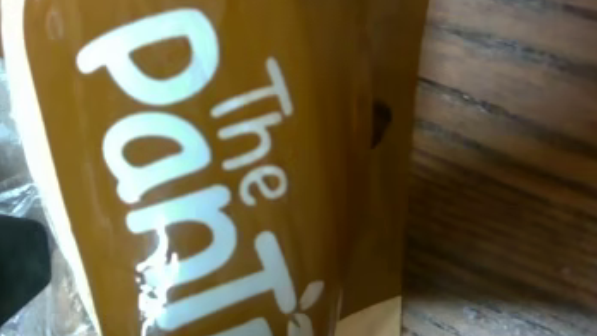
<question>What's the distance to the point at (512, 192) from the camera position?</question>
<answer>Depth: 8.8 centimetres.</answer>
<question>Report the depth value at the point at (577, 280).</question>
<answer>8.9 centimetres from the camera.</answer>
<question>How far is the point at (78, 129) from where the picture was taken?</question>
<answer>That's 6.0 centimetres.</answer>
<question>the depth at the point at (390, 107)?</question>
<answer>Around 8.8 centimetres.</answer>
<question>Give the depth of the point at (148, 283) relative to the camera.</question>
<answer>Somewhere near 6.1 centimetres.</answer>
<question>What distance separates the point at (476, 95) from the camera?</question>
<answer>Approximately 8.5 centimetres.</answer>
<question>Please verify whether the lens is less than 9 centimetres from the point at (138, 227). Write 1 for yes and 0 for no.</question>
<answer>1</answer>
